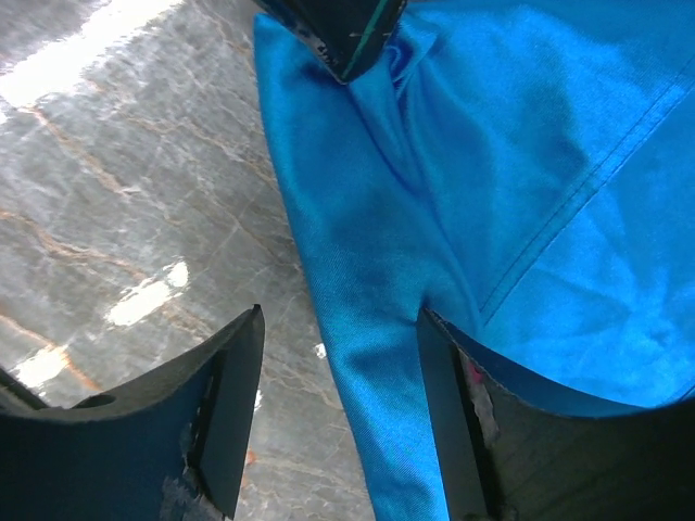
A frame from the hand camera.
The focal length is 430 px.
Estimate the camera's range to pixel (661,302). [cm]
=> 20.3 cm from the camera.
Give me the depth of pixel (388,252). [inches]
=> 5.9 in from the camera.
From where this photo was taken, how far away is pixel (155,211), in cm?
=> Roughly 14.0 cm from the viewpoint.
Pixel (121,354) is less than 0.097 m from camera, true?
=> no
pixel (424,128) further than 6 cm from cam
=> yes
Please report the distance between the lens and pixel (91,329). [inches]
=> It's roughly 5.9 in from the lens.
